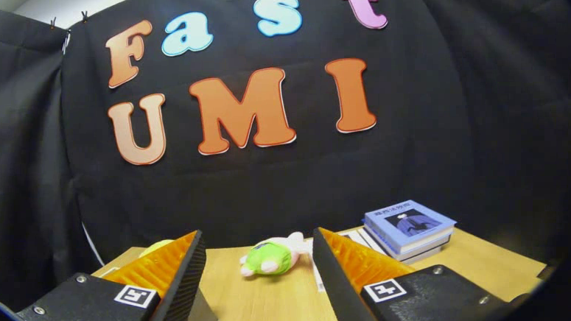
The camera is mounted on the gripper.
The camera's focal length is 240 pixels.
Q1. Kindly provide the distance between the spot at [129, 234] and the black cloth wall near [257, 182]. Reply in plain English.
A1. Roughly 647 millimetres.

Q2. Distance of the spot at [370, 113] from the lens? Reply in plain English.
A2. 837 millimetres, roughly.

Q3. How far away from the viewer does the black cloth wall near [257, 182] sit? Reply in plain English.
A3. That's 840 millimetres.

